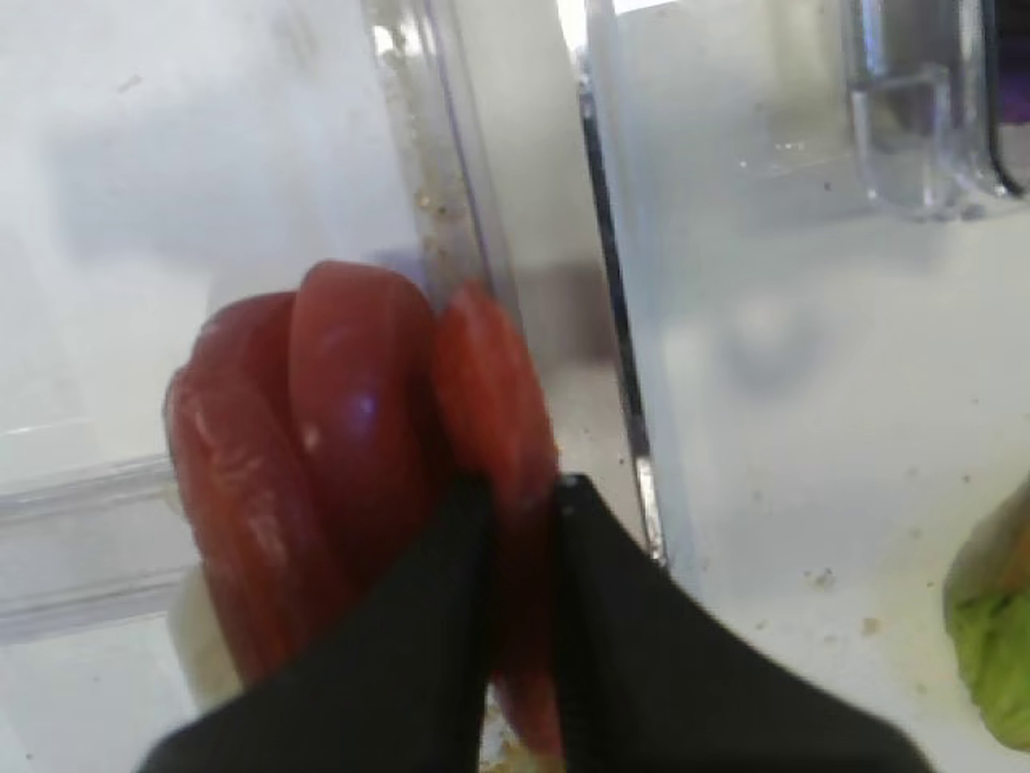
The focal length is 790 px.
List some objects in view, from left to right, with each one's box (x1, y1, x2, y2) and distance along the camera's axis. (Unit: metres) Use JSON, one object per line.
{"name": "clear plastic container", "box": [0, 0, 513, 773], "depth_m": 0.158}
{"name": "clear plastic container", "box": [573, 0, 1030, 773], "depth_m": 0.165}
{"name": "clear plastic container", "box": [842, 0, 1027, 219], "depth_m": 0.104}
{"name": "green vegetable", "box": [948, 589, 1030, 750], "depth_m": 0.167}

